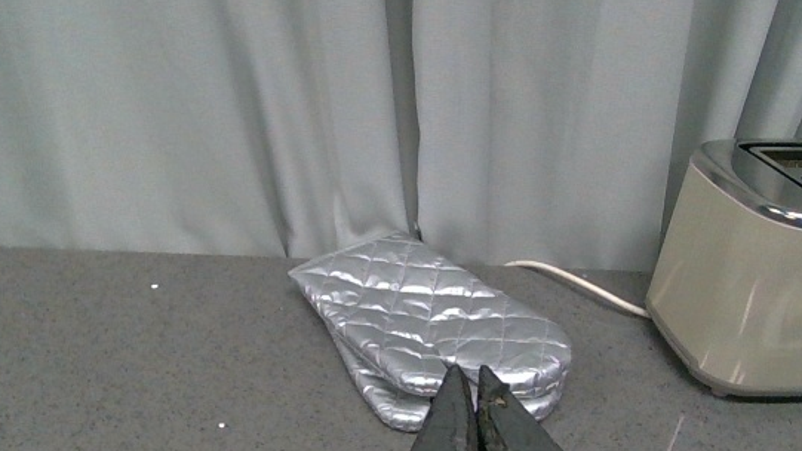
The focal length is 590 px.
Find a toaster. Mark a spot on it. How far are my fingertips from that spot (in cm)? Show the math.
Where the fingertips would meet: pixel (464, 383), depth ≈ 10.2 cm
Toaster: pixel (762, 297), depth ≈ 44.6 cm
Forward = object depth − fingertip depth = 44.6 − 10.2 = 34.4 cm
Right of the fingertips ≈ 26.2 cm
Down from the fingertips ≈ -0.2 cm
Straight-line distance = √(forward² + right² + down²) = √(34.4² + 26.2² + (-0.2)²) = 43.2 cm
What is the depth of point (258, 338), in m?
0.554
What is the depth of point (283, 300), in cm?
60.7
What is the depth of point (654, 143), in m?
0.587
